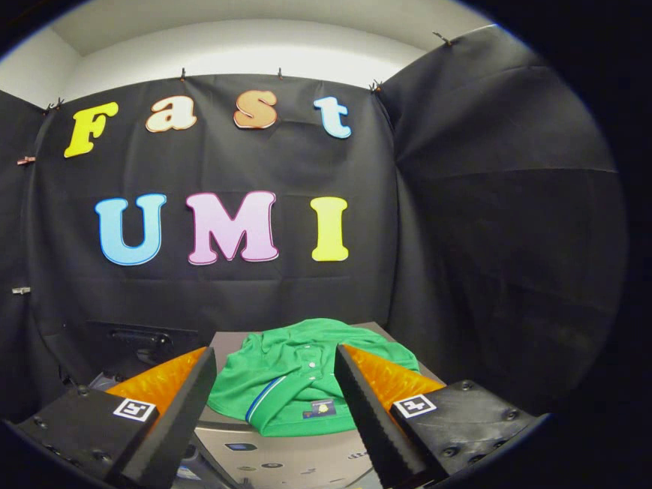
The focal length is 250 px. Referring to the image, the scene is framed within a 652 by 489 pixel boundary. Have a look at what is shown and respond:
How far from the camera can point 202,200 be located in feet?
2.920

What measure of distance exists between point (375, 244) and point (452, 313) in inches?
20.37

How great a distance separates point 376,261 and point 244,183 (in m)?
0.718

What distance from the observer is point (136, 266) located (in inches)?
30.92

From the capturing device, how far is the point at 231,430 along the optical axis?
0.220m

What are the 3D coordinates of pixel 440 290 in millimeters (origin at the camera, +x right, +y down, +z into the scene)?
(526, 229, 1010)

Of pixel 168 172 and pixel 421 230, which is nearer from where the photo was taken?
pixel 168 172

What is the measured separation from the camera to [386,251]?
1.180 metres

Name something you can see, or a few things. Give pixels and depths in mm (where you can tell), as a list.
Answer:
- grey box-shaped washing machine (285,456)
- black cloth booth wall (240,299): 932 mm

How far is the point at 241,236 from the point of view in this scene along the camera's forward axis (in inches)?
37.11

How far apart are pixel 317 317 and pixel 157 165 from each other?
104.8cm

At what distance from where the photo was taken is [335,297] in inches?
42.36

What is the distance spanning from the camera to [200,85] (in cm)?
88.4

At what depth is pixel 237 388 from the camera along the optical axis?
29.0 centimetres

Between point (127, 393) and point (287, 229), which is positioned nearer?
point (127, 393)

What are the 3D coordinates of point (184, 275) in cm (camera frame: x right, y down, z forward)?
(-56.0, 14.4, 85.7)

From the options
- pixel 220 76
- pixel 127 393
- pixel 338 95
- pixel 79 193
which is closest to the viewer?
pixel 127 393

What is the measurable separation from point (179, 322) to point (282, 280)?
48.6 centimetres
